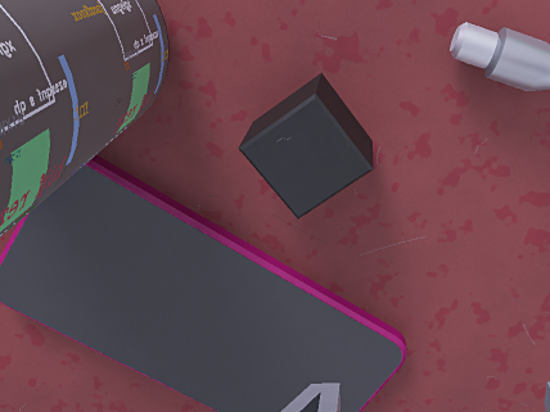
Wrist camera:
[request] For the block located at <309, 146> and the phone located at <188, 300>, whose distance to the camera is larger?
[reply] the phone
[request] Which is farther out, the plug located at <509, 57> or the point at <90, 220>?
[reply] the point at <90, 220>
[request] Is the point at <136, 340> more distant from the camera than 20 centimeters?
[reply] yes
[request] The point at <496, 84> — depth?
[reply] 20.5 centimeters
[request] Give me the range from the camera to the point at <424, 257>.
[reply] 23.7 centimeters
[request] What's the camera's distance to the point at <213, 194>?
[reply] 23.7 centimeters
[request] Checking: how far is the block located at <309, 146> from the phone located at <188, 300>?
[reply] 8.9 centimeters
[request] Less than 29 centimeters between the lens and the point at <449, 13>?
[reply] yes
